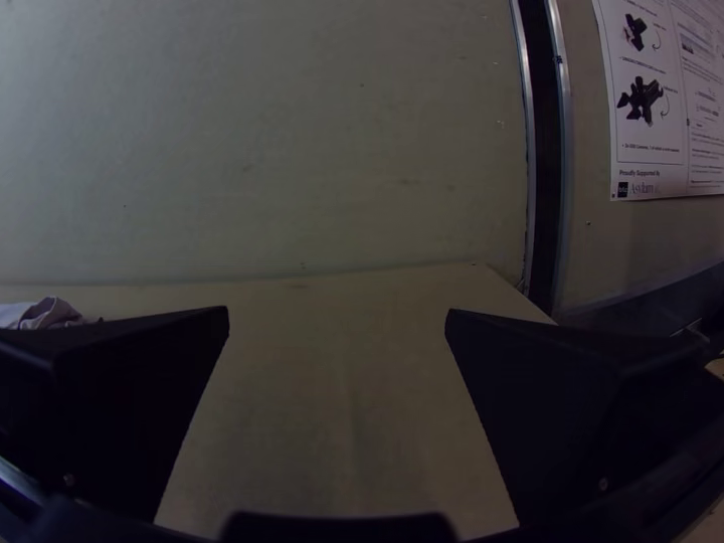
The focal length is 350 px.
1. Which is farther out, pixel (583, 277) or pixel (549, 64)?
pixel (583, 277)
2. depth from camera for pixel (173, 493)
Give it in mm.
177 millimeters
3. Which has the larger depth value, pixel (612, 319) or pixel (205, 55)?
pixel (612, 319)
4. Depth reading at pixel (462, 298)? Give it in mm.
454 millimeters
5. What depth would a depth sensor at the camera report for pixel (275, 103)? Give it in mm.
485 millimeters
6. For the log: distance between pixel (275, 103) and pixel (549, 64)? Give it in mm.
505 millimeters
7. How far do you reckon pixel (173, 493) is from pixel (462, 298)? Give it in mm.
399 millimeters
